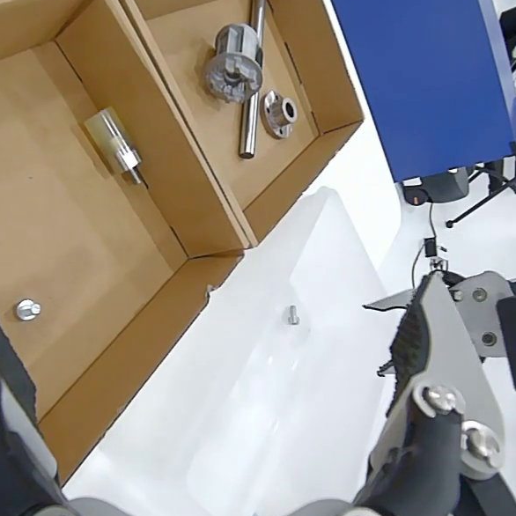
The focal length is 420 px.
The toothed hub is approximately 2.1 inches in width.
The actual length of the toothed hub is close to 3.0 inches.
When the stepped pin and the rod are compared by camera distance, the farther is the rod.
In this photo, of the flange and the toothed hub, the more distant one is the flange.
